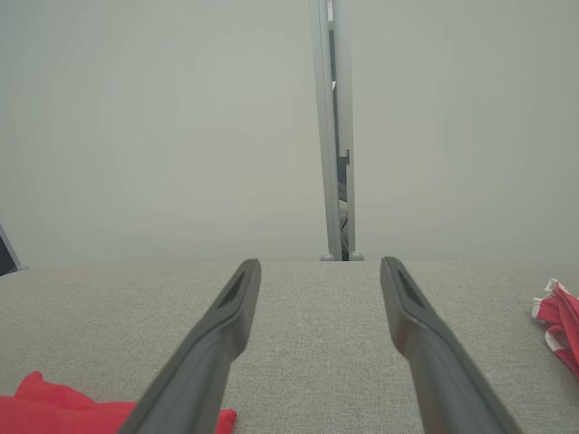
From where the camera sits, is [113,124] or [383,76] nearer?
[383,76]

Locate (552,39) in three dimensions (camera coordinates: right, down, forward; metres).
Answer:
(0.501, -0.340, 0.505)

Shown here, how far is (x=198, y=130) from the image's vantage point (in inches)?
28.82

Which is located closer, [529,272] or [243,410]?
[243,410]

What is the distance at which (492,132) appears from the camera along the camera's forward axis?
0.591 metres

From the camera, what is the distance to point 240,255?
0.829 metres

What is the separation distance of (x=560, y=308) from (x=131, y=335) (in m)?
0.443

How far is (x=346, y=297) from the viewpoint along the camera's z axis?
1.204ft

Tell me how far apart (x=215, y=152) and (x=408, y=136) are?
0.457m

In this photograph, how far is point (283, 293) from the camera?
0.393 metres

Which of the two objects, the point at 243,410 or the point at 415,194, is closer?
the point at 243,410

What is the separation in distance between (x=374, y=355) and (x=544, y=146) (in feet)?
2.006

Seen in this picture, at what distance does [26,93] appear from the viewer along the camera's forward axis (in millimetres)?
774

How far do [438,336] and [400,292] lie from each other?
0.016 metres

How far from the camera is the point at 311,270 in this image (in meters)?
0.453

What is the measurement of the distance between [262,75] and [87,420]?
644 millimetres

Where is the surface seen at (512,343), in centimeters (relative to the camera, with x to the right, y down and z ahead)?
(20.9, 12.0, 25.9)

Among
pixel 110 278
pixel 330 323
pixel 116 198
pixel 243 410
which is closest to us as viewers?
pixel 243 410

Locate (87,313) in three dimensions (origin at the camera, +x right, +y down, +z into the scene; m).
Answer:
(-0.263, 0.127, 0.406)

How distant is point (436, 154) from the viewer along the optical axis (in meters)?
0.639

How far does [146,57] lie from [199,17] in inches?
6.17

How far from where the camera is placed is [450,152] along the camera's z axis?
629 mm

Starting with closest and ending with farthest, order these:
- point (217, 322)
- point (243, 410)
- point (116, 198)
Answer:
1. point (217, 322)
2. point (243, 410)
3. point (116, 198)
